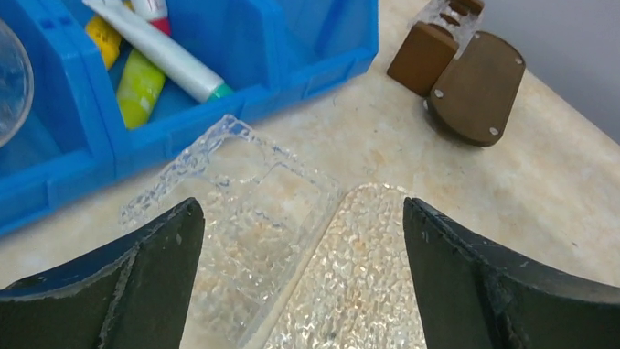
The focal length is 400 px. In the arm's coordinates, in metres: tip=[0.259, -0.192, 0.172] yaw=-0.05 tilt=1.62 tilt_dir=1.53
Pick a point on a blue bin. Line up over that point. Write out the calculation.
Blue bin: at (52, 165)
Going straight down, the gripper lands at: (235, 342)
Offset right in the picture ≈ -0.130 m
Offset up in the picture ≈ 0.071 m
Picture right, in the arm's axes = (cos(yaw), sin(yaw)) = (cos(-0.05), sin(-0.05)) = (0.999, -0.050)
Picture up, in the arm's axes = (-sin(yaw), cos(yaw)) = (0.050, 0.999)
Move = offset right × picture right + offset up × picture up = -0.130 × (0.999, -0.050) + 0.071 × (0.050, 0.999) = (-0.126, 0.077) m
Target = tip + move = (0.259, -0.192) + (-0.126, 0.077) = (0.133, -0.115) m
Length of the move = √((-0.126)² + 0.077²) = 0.148 m
Already lined up (within 0.02 m)? 0.148 ≥ 0.02, so no
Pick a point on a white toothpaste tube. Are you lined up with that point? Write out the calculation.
White toothpaste tube: at (195, 78)
Going straight down, the gripper lands at: (235, 342)
Offset right in the picture ≈ -0.067 m
Offset up in the picture ≈ 0.207 m
Picture right, in the arm's axes = (cos(yaw), sin(yaw)) = (cos(-0.05), sin(-0.05)) = (0.999, -0.050)
Picture up, in the arm's axes = (-sin(yaw), cos(yaw)) = (0.050, 0.999)
Move = offset right × picture right + offset up × picture up = -0.067 × (0.999, -0.050) + 0.207 × (0.050, 0.999) = (-0.057, 0.210) m
Target = tip + move = (0.259, -0.192) + (-0.057, 0.210) = (0.202, 0.018) m
Length of the move = √((-0.057)² + 0.210²) = 0.218 m
Lined up (within 0.02 m)? 0.218 ≥ 0.02, so no
